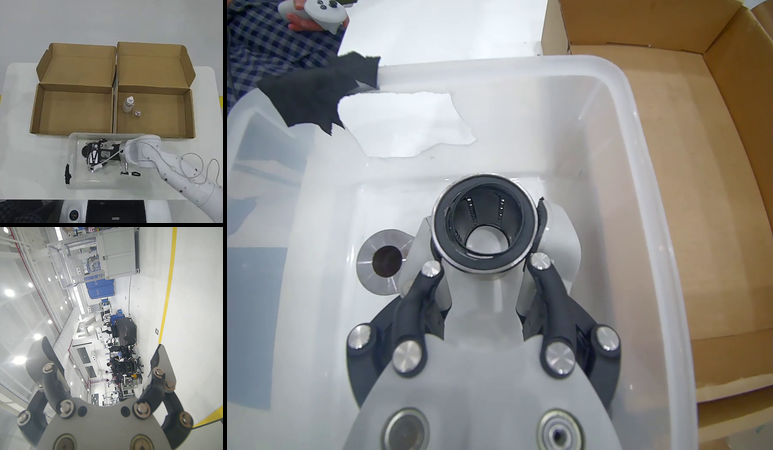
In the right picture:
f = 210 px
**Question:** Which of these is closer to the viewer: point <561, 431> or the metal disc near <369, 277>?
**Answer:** point <561, 431>

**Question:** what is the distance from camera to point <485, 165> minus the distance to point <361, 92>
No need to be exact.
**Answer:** approximately 7 centimeters

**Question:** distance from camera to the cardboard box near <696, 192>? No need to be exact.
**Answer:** approximately 17 centimeters

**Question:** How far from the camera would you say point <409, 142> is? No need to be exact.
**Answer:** approximately 14 centimeters

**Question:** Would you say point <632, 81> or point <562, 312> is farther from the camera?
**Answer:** point <632, 81>

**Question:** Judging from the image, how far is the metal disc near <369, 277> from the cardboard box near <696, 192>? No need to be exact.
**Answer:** approximately 27 centimeters

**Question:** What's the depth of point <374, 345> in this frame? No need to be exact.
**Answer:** approximately 6 centimeters

